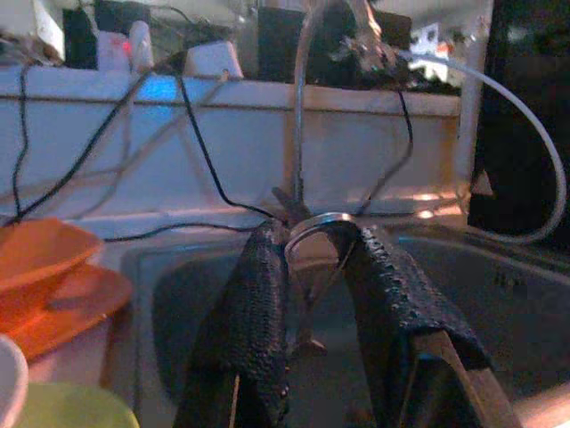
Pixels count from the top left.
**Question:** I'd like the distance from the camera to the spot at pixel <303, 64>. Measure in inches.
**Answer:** Approximately 19.9 in.

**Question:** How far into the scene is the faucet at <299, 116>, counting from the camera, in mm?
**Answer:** Approximately 537 mm.

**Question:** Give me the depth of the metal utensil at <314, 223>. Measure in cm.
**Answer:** Approximately 9.8 cm.

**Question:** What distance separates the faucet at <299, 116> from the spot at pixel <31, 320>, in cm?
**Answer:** Approximately 40.7 cm.

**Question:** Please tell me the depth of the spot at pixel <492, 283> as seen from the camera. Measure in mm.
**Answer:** Approximately 466 mm.

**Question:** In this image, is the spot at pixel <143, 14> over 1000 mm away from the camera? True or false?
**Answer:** False.

